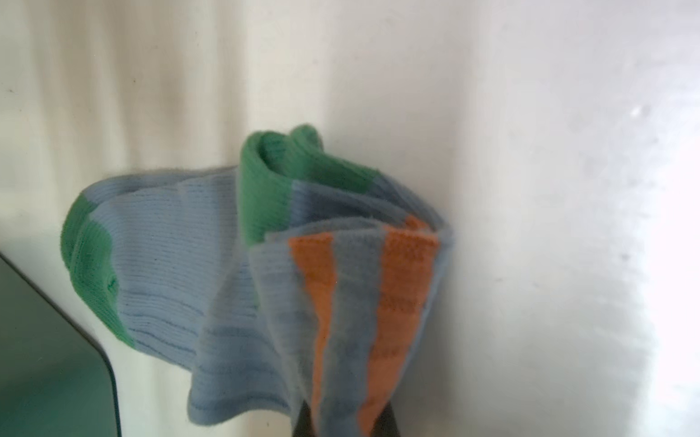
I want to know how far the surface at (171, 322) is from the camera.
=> 144 mm.
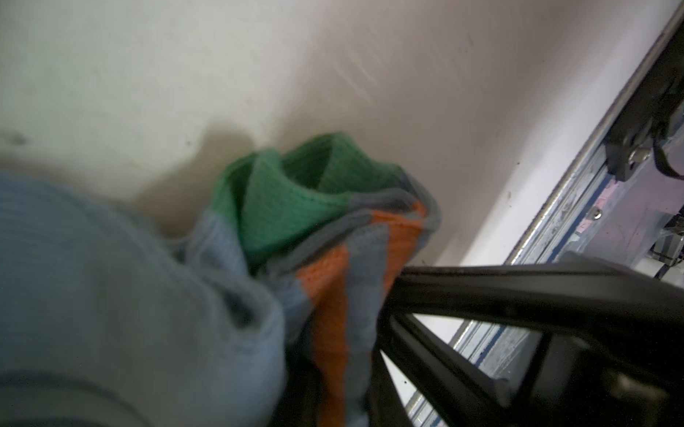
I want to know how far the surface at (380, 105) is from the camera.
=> 75 mm.
